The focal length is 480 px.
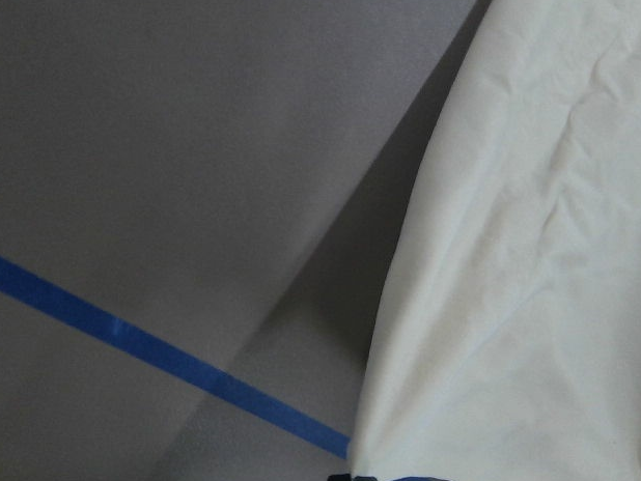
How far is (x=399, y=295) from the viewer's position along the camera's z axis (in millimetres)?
199

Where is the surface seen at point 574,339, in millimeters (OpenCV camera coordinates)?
(138, 54, 262)

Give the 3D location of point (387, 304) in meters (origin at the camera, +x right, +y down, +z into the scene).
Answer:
(0.028, 0.026, 0.198)

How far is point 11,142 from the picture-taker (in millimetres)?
150

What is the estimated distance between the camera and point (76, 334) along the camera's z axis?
0.167 meters

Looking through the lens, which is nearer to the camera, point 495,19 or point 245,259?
point 245,259

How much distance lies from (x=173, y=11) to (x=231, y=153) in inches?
1.97

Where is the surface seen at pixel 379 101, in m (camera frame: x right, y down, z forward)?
(0.024, -0.057, 0.197)

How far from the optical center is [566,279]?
247 millimetres

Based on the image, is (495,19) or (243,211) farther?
(495,19)

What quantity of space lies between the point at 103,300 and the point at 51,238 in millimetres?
27

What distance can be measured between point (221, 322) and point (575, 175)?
7.11 inches

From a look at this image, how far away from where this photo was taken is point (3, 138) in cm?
14.9

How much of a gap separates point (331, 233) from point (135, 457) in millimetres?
115

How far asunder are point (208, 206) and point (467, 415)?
0.525ft

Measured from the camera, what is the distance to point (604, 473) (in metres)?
0.297

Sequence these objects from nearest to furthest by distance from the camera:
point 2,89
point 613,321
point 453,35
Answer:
1. point 2,89
2. point 453,35
3. point 613,321

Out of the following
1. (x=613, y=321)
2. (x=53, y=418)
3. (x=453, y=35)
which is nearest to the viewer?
(x=53, y=418)

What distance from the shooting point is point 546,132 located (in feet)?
0.747

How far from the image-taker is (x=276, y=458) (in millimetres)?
207

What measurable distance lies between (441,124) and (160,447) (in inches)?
6.81

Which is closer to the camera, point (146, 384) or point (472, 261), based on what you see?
point (146, 384)

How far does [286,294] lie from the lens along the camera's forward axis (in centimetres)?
19.5
